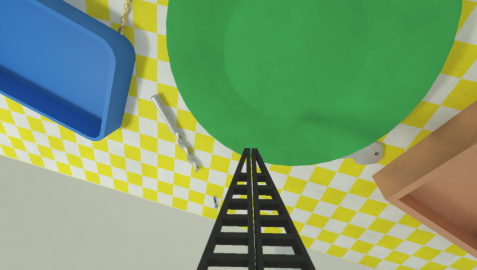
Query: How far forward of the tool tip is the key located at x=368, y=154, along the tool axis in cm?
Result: roughly 2.7 centimetres
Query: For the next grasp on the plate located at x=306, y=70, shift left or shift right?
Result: right
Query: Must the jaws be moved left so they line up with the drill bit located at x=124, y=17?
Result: yes
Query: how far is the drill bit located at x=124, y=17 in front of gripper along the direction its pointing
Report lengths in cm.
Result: roughly 9.1 centimetres
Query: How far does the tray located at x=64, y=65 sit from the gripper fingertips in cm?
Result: roughly 22.0 centimetres
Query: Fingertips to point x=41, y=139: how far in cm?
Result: roughly 31.1 centimetres
